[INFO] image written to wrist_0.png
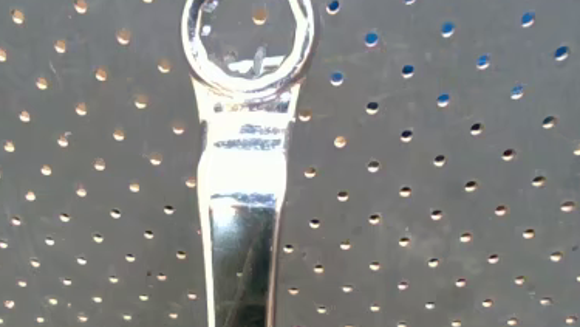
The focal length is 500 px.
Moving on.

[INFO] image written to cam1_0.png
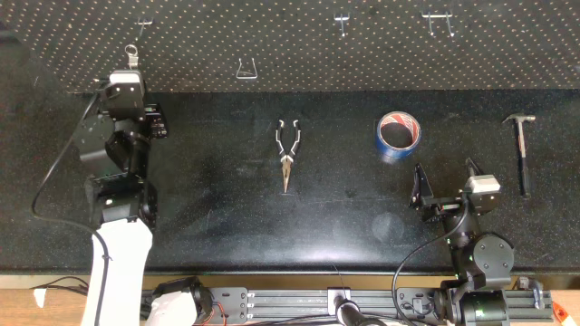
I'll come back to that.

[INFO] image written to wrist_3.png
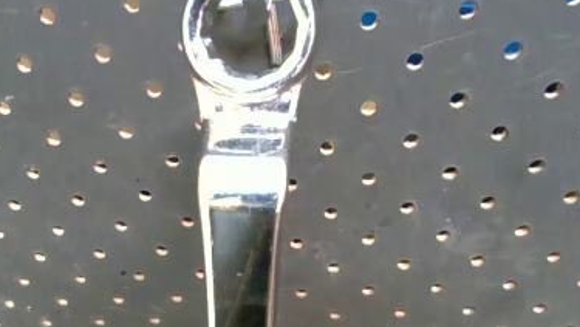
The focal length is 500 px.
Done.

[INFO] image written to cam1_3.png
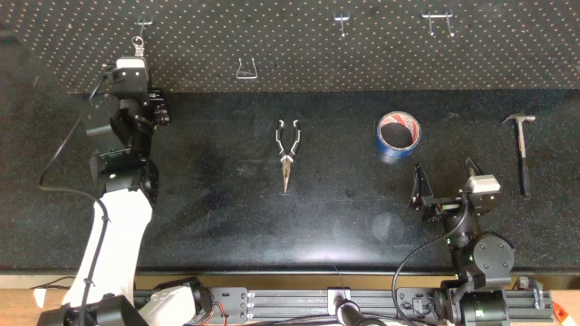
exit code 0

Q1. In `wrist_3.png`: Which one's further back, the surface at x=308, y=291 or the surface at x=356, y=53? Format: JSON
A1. {"answer": "surface at x=308, y=291"}

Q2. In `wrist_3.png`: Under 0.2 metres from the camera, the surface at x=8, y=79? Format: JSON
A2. {"answer": true}

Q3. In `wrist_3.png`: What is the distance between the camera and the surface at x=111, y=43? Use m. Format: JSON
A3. {"answer_m": 0.147}

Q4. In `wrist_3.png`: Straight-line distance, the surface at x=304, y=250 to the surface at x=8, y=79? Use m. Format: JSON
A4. {"answer_m": 0.117}

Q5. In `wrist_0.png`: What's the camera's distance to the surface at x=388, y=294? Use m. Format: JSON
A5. {"answer_m": 0.245}

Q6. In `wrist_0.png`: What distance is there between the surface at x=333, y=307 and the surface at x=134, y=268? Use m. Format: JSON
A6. {"answer_m": 0.102}

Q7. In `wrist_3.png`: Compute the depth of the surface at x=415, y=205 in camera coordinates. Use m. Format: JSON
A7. {"answer_m": 0.177}

